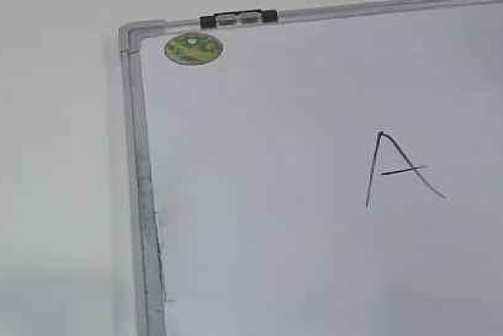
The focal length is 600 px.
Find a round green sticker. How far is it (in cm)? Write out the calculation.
Position in the image: (191, 47)
Opposite edges: (165, 48), (222, 48)
Size in the image = 222 - 165 = 57 px
Real size ≈ 5.4 cm
Distance = focal length × real size / size in the image = 600 × 5.4 / 57 = 56.8 cm
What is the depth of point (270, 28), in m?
0.584
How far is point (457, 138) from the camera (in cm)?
46.4
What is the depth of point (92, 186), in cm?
46.4
